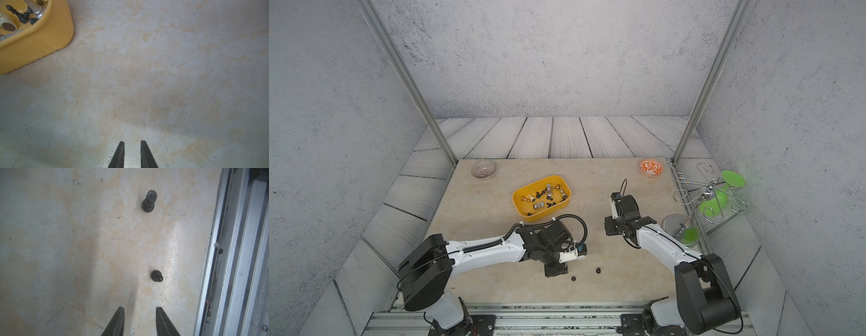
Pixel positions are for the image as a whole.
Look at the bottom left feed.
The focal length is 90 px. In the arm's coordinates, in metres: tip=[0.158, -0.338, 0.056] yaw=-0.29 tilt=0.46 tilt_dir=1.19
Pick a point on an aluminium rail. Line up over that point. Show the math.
Aluminium rail: pixel (240, 255)
Going straight down, the gripper lands at: (135, 291)
Error right in the image ≈ 0.159 m
Error up in the image ≈ 0.050 m
Image right, in the arm's axes = (cos(yaw), sin(yaw)) = (cos(-0.29), sin(-0.29)) = (0.958, -0.286)
Image up, in the arm's axes = (-sin(yaw), cos(yaw)) = (0.286, 0.958)
Move = error right × image right + error up × image up = 0.159 × (0.958, -0.286) + 0.050 × (0.286, 0.958) = (0.167, 0.002) m
Goal = tip + move = (0.158, -0.338) + (0.167, 0.002) = (0.325, -0.336) m
Length of the move = √(0.167² + 0.002²) = 0.167 m
Already lined up (within 0.02 m)? 0.167 ≥ 0.02, so no
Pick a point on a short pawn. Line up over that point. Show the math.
Short pawn: pixel (156, 276)
Going straight down, the gripper lands at: (135, 291)
Error right in the image ≈ 0.027 m
Error up in the image ≈ 0.025 m
Image right, in the arm's axes = (cos(yaw), sin(yaw)) = (cos(-0.29), sin(-0.29)) = (0.958, -0.286)
Image up, in the arm's axes = (-sin(yaw), cos(yaw)) = (0.286, 0.958)
Move = error right × image right + error up × image up = 0.027 × (0.958, -0.286) + 0.025 × (0.286, 0.958) = (0.033, 0.016) m
Goal = tip + move = (0.158, -0.338) + (0.033, 0.016) = (0.191, -0.322) m
Length of the move = √(0.033² + 0.016²) = 0.037 m
Already lined up (within 0.02 m)? 0.037 ≥ 0.02, so no
